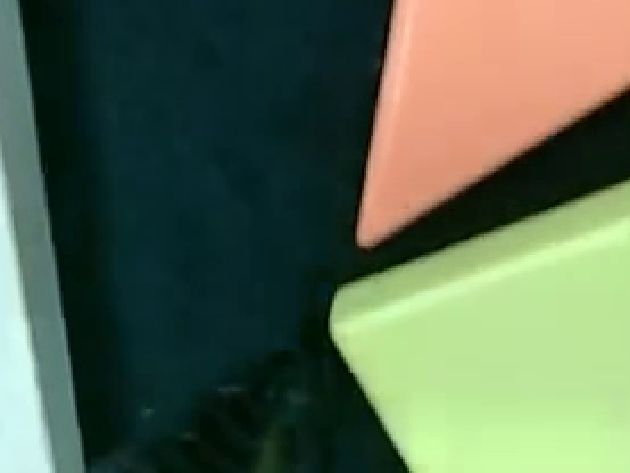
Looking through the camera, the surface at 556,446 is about 11.7 cm away.
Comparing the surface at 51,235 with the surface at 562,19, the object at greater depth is the surface at 51,235.
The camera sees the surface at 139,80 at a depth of 10.6 cm.
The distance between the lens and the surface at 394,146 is 10.0 cm.
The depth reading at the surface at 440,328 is 11.1 cm.
